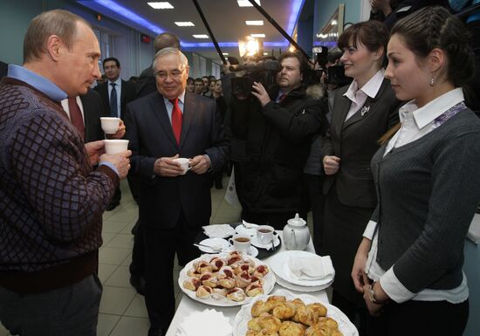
the plate of pastries located at (x=226, y=279) estimated length: 0.4 m
the white serving plate located at (x=223, y=299)/the black camera located at (x=254, y=75) farther from lens: the black camera
width of the black camera located at (x=254, y=75) in scene: 0.2 m
